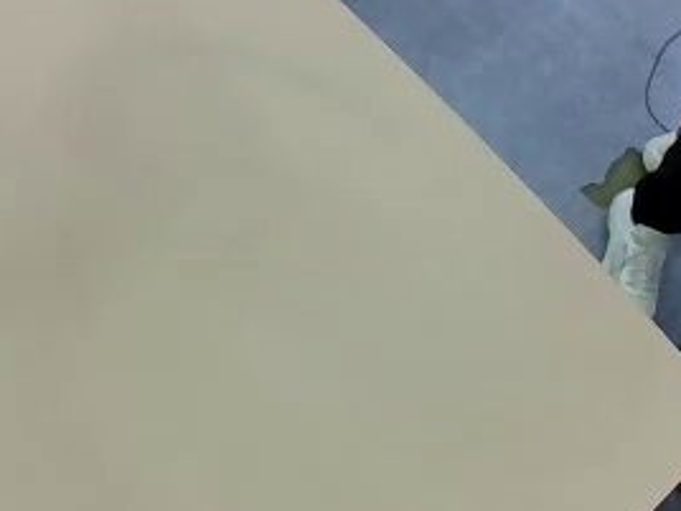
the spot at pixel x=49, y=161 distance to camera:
75.8 centimetres.
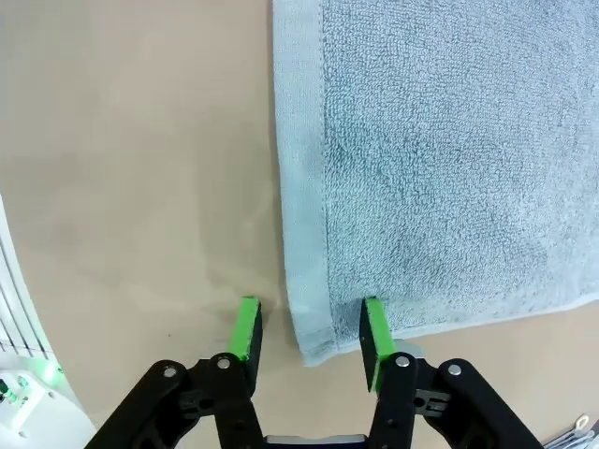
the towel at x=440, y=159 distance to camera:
13.4 centimetres.
